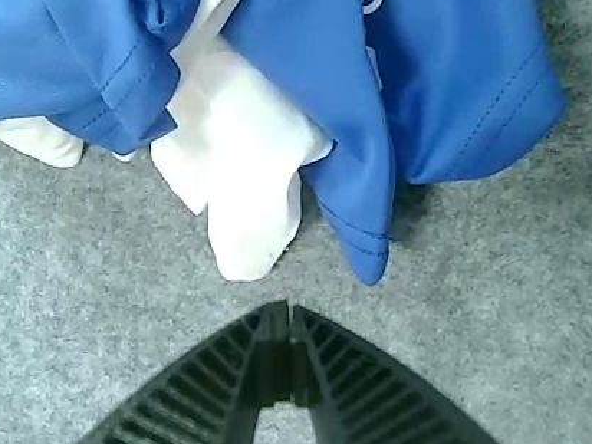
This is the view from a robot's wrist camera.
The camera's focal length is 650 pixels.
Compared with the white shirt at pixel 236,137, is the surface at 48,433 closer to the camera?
Nope.
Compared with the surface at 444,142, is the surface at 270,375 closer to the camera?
Yep.
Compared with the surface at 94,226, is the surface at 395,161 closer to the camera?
Yep.
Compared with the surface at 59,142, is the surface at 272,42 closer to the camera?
Yep.
